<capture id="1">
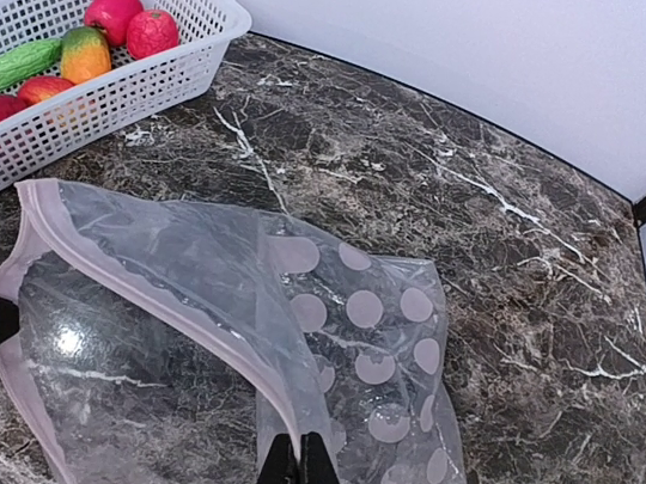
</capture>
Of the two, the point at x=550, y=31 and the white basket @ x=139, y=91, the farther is the point at x=550, y=31.
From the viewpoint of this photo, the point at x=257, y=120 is 43.9 centimetres away.
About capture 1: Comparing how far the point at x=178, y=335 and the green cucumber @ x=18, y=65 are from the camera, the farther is the green cucumber @ x=18, y=65.
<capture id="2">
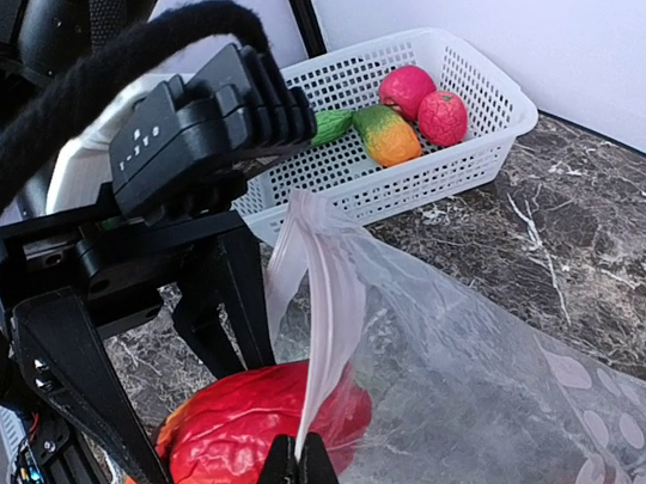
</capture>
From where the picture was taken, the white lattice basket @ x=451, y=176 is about 41.1 centimetres away.
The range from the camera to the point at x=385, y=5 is 59.6 centimetres.
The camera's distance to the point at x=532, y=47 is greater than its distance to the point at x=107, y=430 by 36.7 centimetres.
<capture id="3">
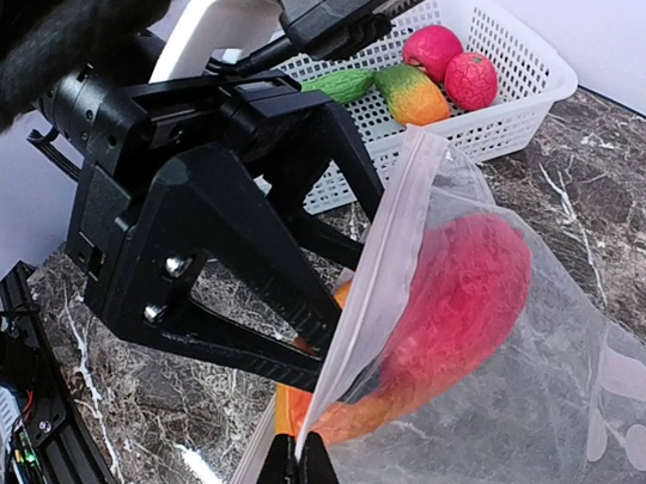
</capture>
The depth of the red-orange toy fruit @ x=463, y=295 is 13.2 centimetres.
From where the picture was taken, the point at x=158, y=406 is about 34.8 centimetres away.
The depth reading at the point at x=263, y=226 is 9.4 centimetres.
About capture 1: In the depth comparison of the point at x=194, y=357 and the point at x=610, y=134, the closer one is the point at x=194, y=357.
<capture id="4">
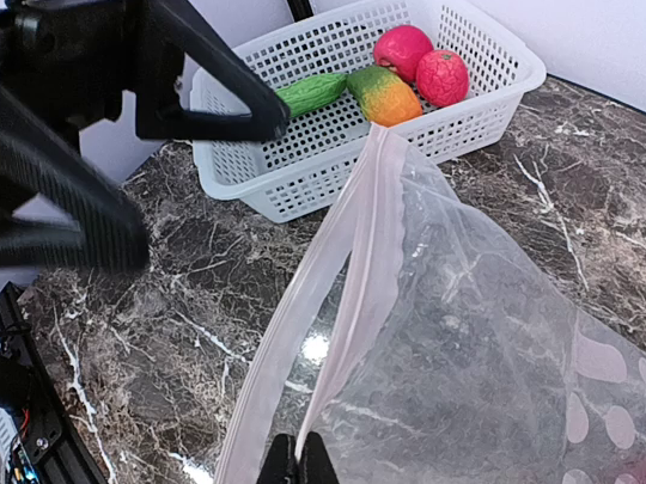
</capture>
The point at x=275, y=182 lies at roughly 33.3 centimetres from the camera.
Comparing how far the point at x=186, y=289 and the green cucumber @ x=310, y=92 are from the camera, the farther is the green cucumber @ x=310, y=92.
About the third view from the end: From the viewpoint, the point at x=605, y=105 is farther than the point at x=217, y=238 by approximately 29.3 centimetres.
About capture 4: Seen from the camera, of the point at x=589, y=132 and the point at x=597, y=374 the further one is the point at x=589, y=132.
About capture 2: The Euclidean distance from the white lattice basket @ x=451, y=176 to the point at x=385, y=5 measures 37.2 centimetres.
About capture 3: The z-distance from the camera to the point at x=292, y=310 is 9.9 centimetres.
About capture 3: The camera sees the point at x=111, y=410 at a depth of 35.5 centimetres.
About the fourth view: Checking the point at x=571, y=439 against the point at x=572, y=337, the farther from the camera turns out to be the point at x=572, y=337.
